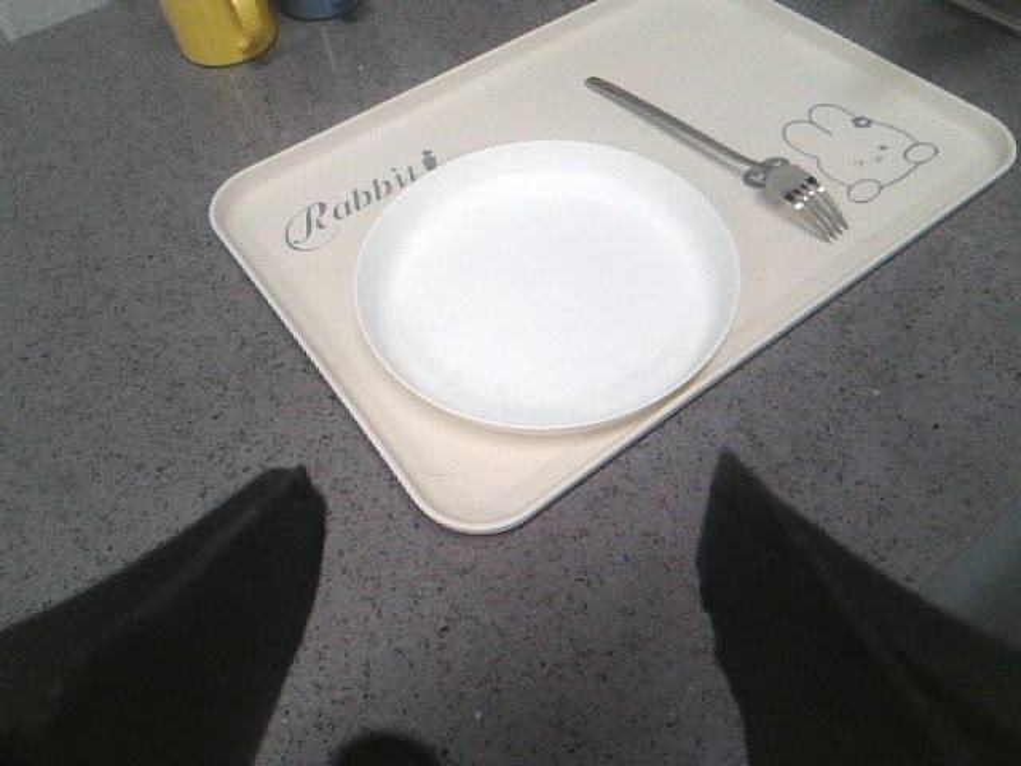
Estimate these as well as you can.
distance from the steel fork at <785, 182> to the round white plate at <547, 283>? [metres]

0.143 m

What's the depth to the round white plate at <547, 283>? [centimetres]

Looks like 39.2 cm.

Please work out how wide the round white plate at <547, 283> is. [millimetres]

Something like 181 mm.

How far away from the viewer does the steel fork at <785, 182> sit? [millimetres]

Its depth is about 420 mm.

